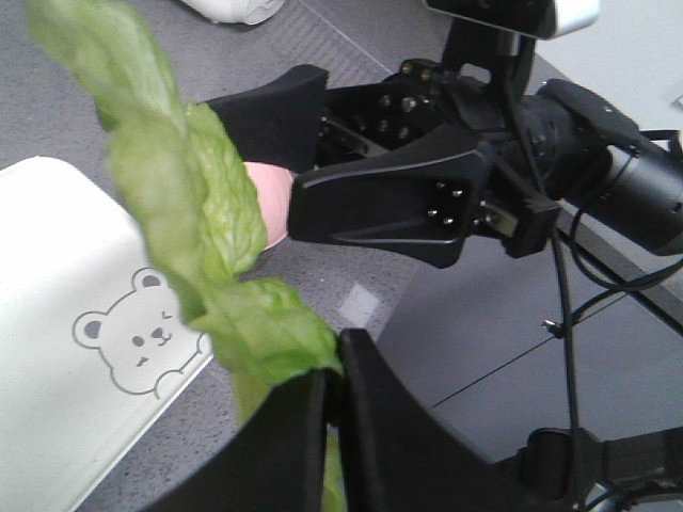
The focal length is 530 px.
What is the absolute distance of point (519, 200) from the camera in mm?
206

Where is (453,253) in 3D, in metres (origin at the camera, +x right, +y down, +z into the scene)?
(0.050, 0.008, 0.216)

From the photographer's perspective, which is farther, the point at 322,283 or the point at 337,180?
the point at 322,283

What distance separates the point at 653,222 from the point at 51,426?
0.43 metres

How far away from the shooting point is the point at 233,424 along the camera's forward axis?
46.5cm

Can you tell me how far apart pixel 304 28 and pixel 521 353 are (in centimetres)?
84.1

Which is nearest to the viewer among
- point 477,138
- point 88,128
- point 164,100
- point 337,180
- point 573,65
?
point 164,100

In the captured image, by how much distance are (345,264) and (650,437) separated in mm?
349

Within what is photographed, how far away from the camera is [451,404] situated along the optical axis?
4.664 feet

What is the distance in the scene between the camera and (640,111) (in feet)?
3.50

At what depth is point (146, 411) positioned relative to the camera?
17.11 inches

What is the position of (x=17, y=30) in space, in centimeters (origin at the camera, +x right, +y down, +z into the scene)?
(-36.6, -23.9, 62.3)

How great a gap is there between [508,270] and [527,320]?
0.442 ft

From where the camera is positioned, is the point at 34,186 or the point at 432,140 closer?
the point at 432,140

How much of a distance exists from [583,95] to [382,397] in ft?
0.93

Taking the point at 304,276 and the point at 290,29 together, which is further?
the point at 290,29

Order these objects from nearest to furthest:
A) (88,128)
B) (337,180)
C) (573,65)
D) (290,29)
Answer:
(337,180) < (88,128) < (290,29) < (573,65)

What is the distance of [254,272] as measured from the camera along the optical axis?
0.56 metres

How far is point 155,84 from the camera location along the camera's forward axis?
106 millimetres

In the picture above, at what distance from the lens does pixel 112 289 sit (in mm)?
483

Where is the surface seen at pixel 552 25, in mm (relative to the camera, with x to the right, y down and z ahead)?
(94, -88, 225)

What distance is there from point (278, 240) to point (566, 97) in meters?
0.35

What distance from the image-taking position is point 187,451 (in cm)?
43.4
